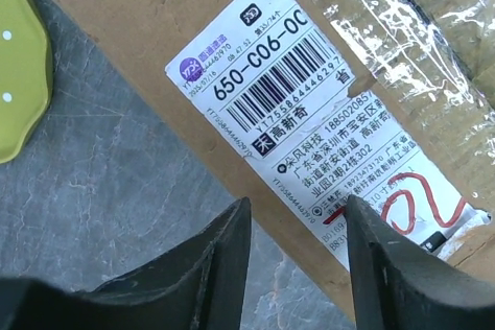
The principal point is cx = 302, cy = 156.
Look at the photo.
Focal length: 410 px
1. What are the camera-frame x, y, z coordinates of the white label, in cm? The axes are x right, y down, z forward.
(-1.4, -2.8, 14.0)
